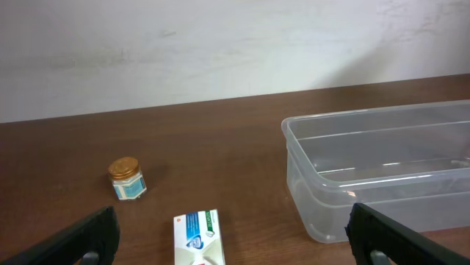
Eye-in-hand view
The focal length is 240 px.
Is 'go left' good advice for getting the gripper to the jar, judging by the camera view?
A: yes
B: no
A
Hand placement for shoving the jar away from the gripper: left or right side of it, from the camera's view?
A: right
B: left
A
